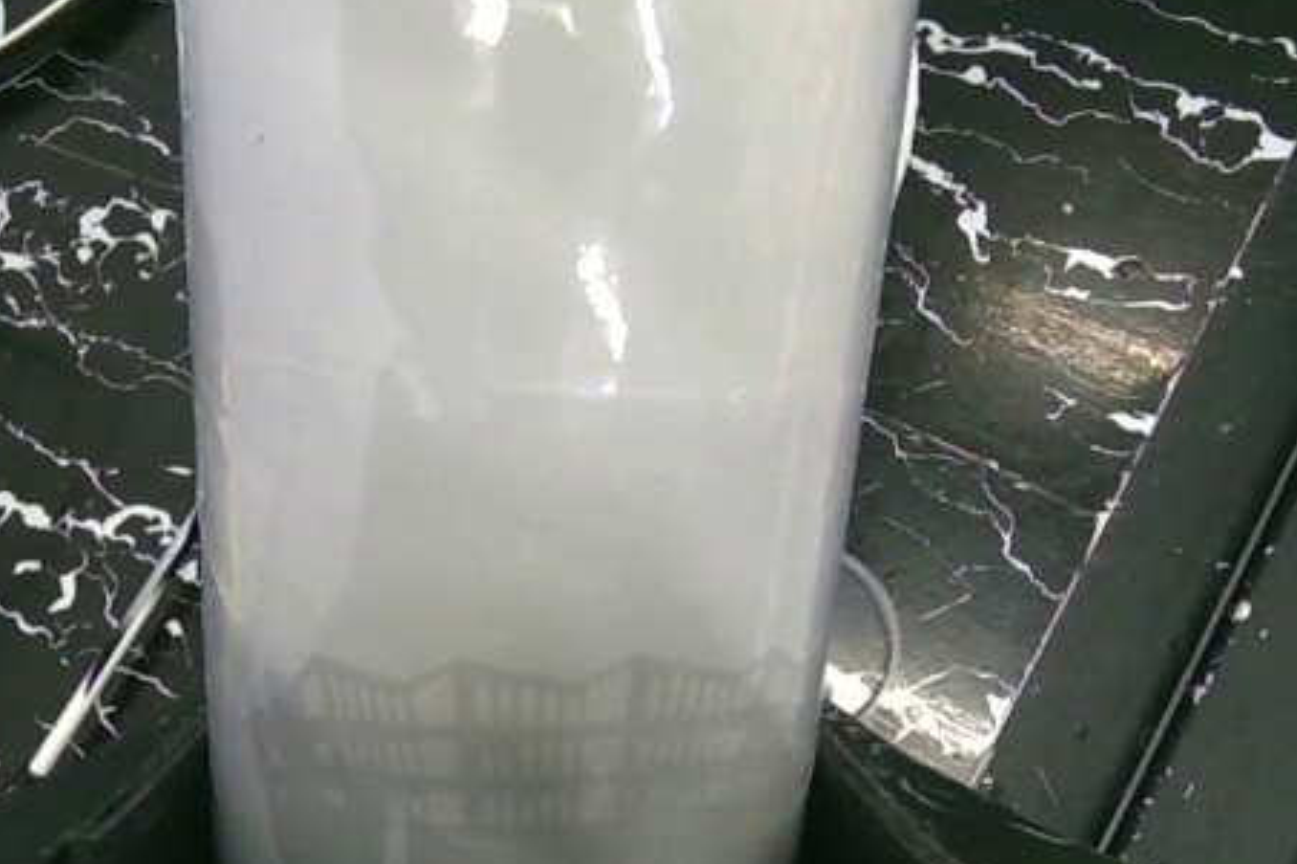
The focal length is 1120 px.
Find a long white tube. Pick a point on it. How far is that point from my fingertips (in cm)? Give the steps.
Where the fingertips would meet: at (506, 692), depth ≈ 14.9 cm
Long white tube: at (546, 113), depth ≈ 7.0 cm
Ahead = object depth − fingertip depth = 7.0 − 14.9 = -7.9 cm
Right of the fingertips ≈ 0.4 cm
Down from the fingertips ≈ -4.7 cm
Distance = √(ahead² + right² + down²) = √((-7.9)² + 0.4² + (-4.7)²) = 9.2 cm
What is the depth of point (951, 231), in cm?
37.6
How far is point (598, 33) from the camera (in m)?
0.069
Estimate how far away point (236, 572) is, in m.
0.088
